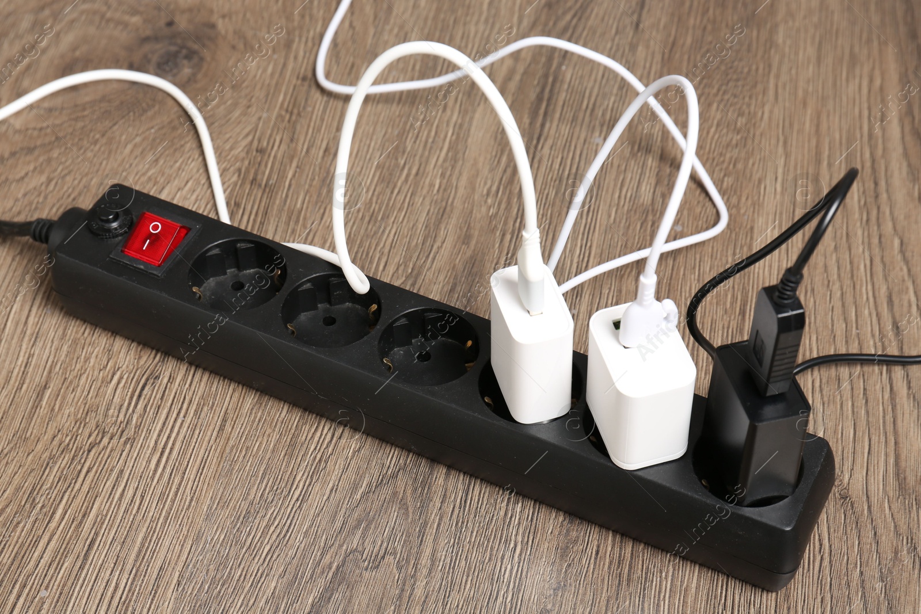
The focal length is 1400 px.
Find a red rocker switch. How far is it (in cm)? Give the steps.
Location: (154, 239)
Edges: (122, 251), (186, 227)
Size in pixels = sqrt((186 - 122)^2 + (251 - 227)^2) = 68 px
Physical size: about 3.0 cm
Distance = focal length * physical size / size in pixels = 1400 * 3.0 / 68 = 61.8 cm
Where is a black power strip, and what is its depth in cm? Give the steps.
Location: (403, 379)
Edges: (54, 225), (800, 550)
Size in pixels = sqrt((800 - 54)^2 + (550 - 225)^2) = 814 px
Physical size: about 33.8 cm
Distance = focal length * physical size / size in pixels = 1400 * 33.8 / 814 = 58.1 cm
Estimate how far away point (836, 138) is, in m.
0.688
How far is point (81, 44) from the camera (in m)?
0.750
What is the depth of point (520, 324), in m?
0.521
